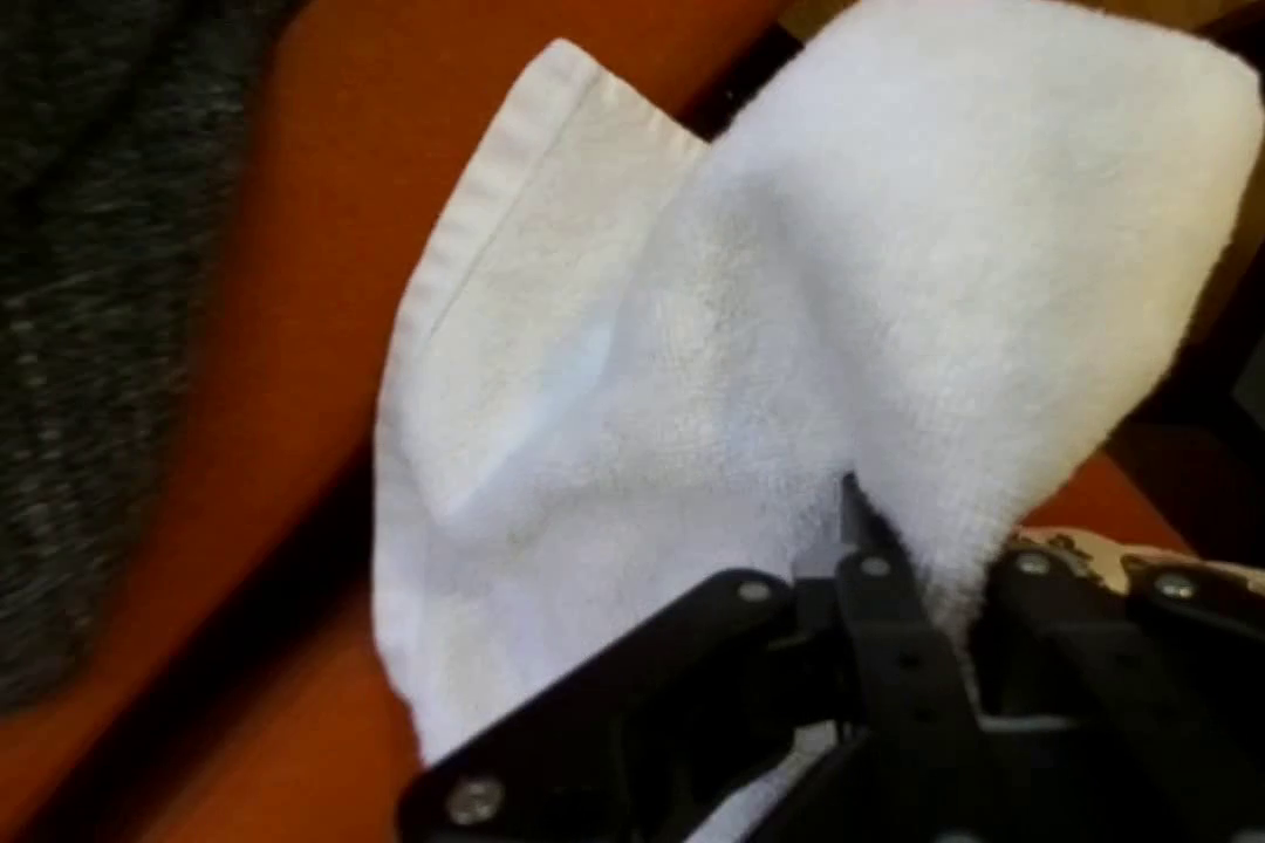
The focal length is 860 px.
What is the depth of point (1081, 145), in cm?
13.7
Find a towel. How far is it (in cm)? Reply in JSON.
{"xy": [867, 290], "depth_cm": 14.2}
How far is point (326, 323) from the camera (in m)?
0.211
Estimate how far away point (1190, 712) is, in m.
0.089
